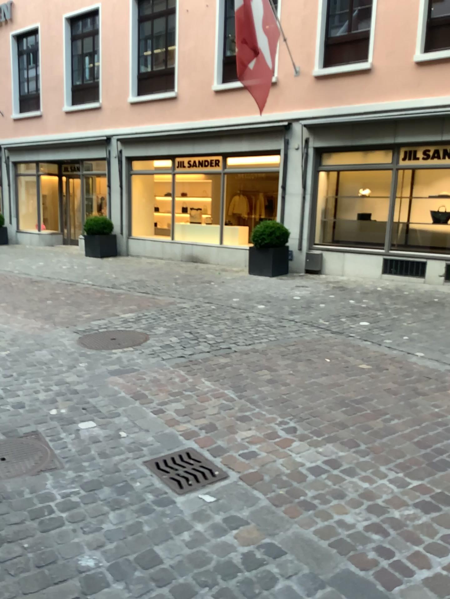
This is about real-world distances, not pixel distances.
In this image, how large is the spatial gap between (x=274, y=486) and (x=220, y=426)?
0.77 m

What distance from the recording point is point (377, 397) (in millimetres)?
3600

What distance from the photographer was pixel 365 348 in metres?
4.89

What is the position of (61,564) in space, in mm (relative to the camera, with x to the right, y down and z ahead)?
(-613, 1019, 1867)

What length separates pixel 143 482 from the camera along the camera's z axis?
2.46 meters

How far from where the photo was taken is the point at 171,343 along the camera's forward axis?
499 centimetres

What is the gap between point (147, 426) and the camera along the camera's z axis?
10.3ft

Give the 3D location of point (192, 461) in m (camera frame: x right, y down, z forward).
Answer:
(-0.17, 0.91, 2.69)

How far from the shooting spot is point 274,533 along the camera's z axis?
208cm

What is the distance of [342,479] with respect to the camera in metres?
2.50

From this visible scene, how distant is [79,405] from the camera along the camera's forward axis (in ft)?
11.3

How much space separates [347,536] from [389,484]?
50 cm

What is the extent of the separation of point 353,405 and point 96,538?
80.3 inches

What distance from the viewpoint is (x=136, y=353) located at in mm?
4668

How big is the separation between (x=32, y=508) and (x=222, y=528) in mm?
855

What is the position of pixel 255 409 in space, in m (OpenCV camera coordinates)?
(0.21, 0.80, 3.40)
